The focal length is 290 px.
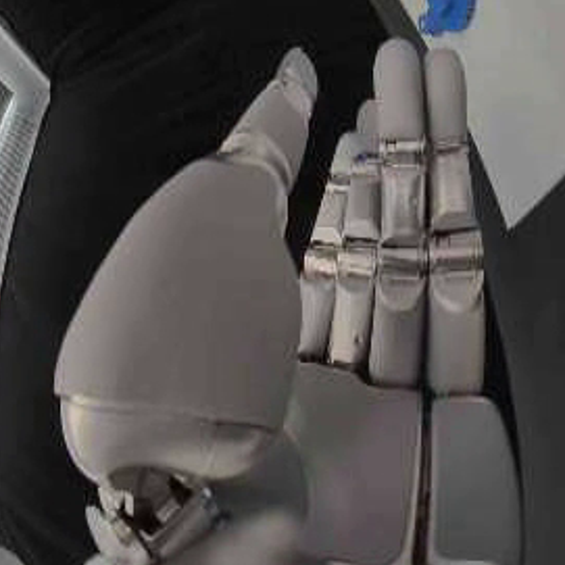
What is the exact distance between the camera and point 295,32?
2.743 ft

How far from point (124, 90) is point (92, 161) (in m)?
0.309

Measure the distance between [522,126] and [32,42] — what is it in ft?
7.441

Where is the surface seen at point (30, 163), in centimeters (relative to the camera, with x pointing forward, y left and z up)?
(121.8, 152.9, 47.7)

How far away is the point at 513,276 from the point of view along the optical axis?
0.205 metres

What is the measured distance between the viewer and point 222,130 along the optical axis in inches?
33.42

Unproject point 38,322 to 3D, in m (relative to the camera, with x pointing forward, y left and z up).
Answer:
(0.997, 1.075, -0.209)

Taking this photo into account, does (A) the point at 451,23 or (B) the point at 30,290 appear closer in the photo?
(A) the point at 451,23

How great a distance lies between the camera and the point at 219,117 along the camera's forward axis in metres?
0.868

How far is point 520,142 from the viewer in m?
0.144

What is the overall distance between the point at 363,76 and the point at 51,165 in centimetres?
155.3

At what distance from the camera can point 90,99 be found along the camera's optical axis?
3.700 feet

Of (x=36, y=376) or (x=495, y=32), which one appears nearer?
(x=495, y=32)

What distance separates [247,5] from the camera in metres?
0.918

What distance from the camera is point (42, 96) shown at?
1266 mm

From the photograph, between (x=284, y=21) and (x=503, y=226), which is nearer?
(x=503, y=226)

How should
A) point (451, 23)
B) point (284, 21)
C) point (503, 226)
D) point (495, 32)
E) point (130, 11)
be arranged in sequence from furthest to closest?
1. point (130, 11)
2. point (284, 21)
3. point (503, 226)
4. point (451, 23)
5. point (495, 32)

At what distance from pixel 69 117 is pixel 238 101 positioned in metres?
1.094

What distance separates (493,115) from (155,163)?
39.86 inches

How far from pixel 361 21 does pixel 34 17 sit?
1.847 metres

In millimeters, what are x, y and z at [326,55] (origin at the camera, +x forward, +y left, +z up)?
(794, -153, 592)

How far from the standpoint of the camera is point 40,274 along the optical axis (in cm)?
103.3

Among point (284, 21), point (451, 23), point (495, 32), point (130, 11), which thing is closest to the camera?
point (495, 32)
